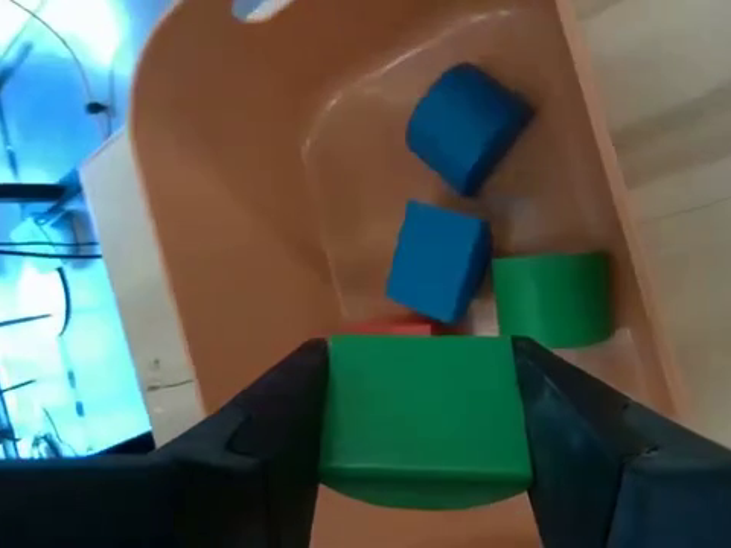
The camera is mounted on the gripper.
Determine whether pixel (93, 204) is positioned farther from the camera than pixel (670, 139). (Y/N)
Y

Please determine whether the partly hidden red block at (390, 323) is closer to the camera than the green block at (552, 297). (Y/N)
N

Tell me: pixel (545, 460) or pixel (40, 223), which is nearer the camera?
Pixel (545, 460)

